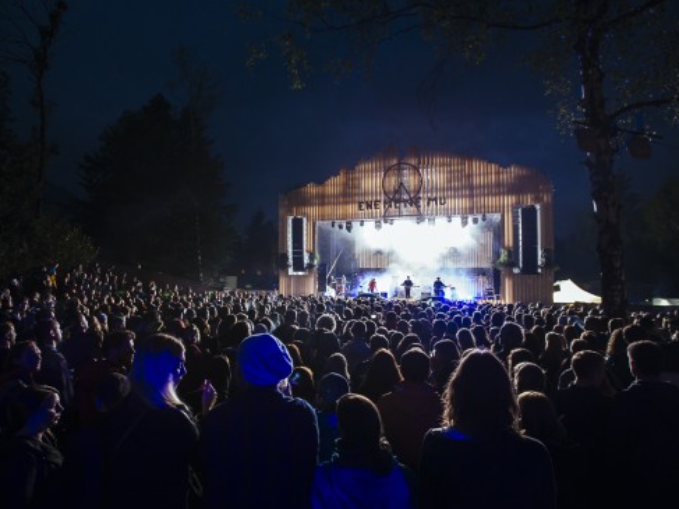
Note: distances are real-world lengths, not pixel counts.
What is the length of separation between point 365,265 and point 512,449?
3245cm

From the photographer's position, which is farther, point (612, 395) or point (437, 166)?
point (437, 166)

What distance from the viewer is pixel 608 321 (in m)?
9.47

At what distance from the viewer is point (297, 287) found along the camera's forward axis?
32759 mm

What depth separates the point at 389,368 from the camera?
438 centimetres

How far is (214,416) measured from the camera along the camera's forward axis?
2.45m

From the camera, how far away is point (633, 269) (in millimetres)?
47878

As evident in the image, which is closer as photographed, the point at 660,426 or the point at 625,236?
the point at 660,426

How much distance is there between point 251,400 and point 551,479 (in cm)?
124

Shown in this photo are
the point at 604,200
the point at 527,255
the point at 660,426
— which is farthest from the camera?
the point at 527,255

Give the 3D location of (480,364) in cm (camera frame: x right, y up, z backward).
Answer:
(57, -45, -234)

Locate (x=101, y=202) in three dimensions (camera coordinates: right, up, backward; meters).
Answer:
(-16.72, 3.62, -38.74)

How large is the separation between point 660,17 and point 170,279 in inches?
996

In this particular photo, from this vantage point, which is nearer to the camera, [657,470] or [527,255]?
[657,470]

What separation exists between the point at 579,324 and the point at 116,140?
121ft

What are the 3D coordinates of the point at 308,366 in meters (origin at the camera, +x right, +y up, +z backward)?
(-0.35, -1.28, -6.49)

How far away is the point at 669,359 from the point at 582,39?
7693 mm

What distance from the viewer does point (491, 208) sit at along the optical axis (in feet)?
97.1

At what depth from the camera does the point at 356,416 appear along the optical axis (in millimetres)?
2309

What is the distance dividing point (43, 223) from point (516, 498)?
2239cm

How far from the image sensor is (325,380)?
12.5 feet

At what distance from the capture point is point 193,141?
38.8m

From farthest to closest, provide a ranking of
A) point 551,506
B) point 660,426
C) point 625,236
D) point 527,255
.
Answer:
point 625,236 → point 527,255 → point 660,426 → point 551,506
